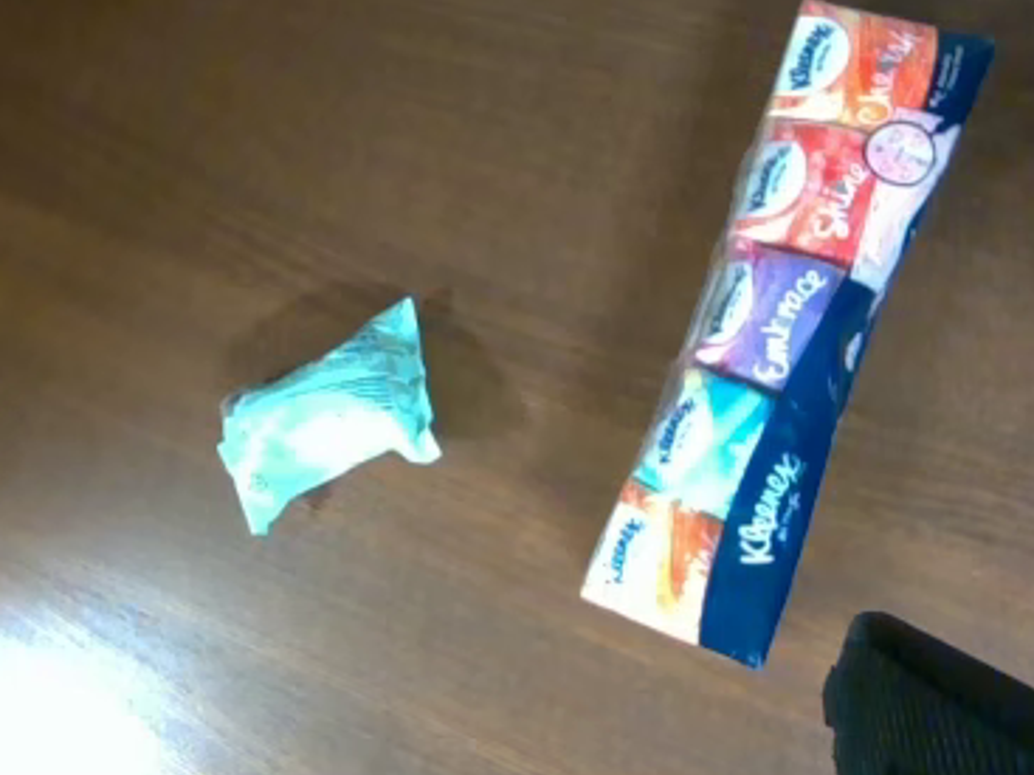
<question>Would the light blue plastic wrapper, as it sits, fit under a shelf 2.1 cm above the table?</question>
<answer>No.</answer>
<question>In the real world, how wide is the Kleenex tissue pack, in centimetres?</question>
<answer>6.6 cm.</answer>
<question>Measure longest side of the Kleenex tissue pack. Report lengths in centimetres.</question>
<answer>26.1 cm.</answer>
